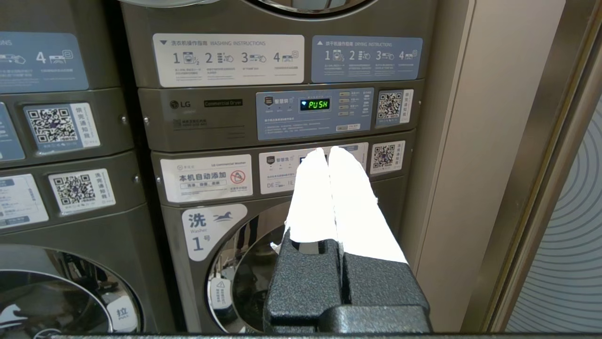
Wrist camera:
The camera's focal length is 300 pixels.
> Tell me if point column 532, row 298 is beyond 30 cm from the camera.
yes
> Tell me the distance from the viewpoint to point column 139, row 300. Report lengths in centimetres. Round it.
77
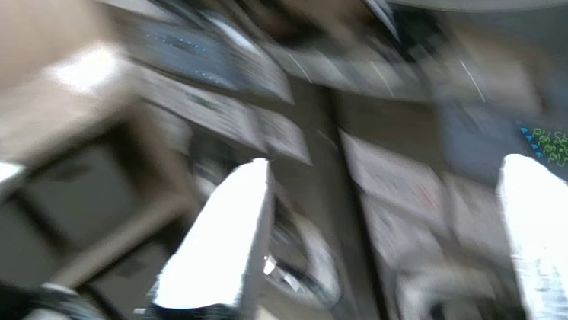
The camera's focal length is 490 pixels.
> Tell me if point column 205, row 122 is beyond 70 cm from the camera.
yes
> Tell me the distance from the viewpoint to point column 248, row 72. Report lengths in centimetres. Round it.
88
